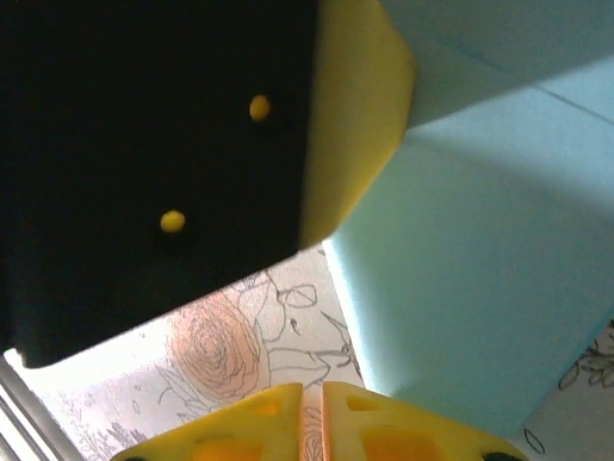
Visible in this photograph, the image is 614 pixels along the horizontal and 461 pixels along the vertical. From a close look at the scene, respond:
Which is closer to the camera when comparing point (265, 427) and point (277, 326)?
point (265, 427)

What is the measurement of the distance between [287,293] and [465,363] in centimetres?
4.4

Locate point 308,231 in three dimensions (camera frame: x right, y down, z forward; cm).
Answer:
(0.0, 0.0, 6.0)

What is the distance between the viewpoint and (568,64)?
72 millimetres

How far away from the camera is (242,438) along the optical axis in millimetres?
71

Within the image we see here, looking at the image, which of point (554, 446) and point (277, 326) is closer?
point (554, 446)

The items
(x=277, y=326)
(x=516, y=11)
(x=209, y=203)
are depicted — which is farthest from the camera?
(x=277, y=326)

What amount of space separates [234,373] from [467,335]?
2.79 inches

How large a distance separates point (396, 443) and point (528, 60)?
0.064 meters

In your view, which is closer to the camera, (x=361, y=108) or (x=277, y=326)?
(x=361, y=108)

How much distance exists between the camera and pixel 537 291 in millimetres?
83

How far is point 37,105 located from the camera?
1.65 inches

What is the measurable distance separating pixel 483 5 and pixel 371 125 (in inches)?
1.27

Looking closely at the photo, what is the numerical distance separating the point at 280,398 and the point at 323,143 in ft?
0.157

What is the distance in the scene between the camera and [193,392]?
0.148 metres

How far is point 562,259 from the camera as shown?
79 millimetres

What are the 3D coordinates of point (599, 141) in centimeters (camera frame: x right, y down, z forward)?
(4.6, -1.4, 7.2)

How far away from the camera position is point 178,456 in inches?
2.52

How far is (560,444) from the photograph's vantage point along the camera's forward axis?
0.287 ft

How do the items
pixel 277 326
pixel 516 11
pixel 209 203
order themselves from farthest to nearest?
pixel 277 326
pixel 516 11
pixel 209 203

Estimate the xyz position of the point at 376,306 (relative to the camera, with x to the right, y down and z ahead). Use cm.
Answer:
(1.5, 1.7, 10.1)

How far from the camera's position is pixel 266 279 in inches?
4.67
